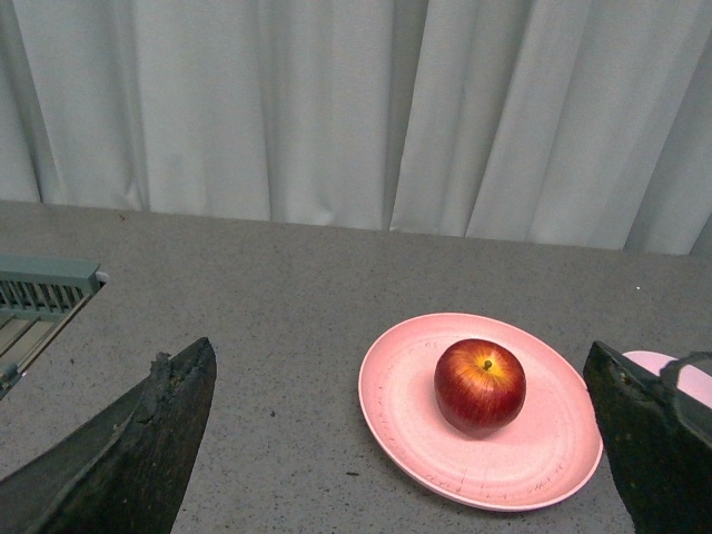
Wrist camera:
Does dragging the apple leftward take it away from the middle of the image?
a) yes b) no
b
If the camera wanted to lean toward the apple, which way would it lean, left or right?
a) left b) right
b
